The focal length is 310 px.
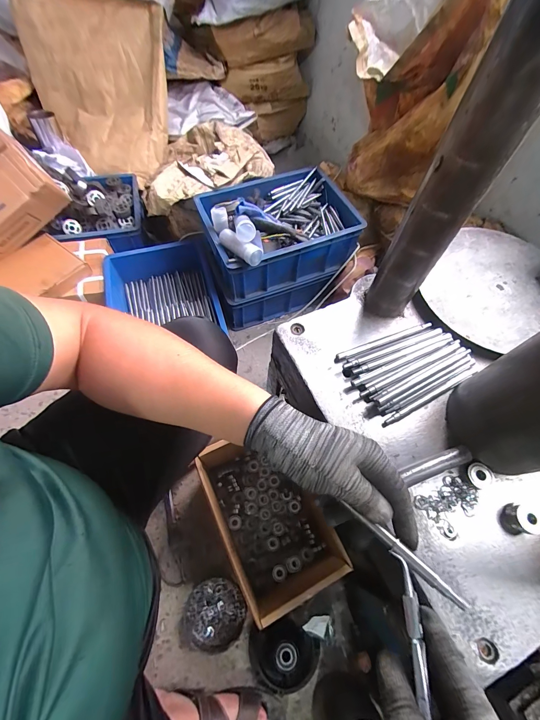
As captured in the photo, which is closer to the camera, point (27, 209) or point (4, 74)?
point (27, 209)

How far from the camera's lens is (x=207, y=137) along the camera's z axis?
1003mm

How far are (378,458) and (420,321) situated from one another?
0.967 feet

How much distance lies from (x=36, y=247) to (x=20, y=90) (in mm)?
634

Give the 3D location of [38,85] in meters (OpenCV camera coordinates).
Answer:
(-0.886, -1.050, 1.182)

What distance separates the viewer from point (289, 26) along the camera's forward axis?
43.52 inches

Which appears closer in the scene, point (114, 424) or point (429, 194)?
point (429, 194)

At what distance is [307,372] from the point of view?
44.8 cm

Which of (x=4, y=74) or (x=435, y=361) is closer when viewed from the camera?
(x=435, y=361)

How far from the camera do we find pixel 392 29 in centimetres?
80.6

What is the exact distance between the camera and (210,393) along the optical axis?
31.4 cm

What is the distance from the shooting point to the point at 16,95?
106.5cm

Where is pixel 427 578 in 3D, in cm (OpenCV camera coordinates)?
(12.7, 17.6, 24.8)

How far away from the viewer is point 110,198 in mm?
1051

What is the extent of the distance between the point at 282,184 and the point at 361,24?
1.278ft

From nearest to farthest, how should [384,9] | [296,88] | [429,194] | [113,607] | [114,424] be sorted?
[113,607]
[429,194]
[114,424]
[384,9]
[296,88]

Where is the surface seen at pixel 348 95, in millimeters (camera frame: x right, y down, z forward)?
(317, -1073, 1254)

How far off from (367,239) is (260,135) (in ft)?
2.699

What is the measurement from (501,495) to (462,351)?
0.620ft

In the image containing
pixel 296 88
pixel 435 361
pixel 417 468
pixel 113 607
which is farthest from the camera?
pixel 296 88

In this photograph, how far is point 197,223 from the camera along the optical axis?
39.38 inches

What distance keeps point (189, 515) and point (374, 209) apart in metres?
1.006

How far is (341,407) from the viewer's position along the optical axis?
1.397 feet
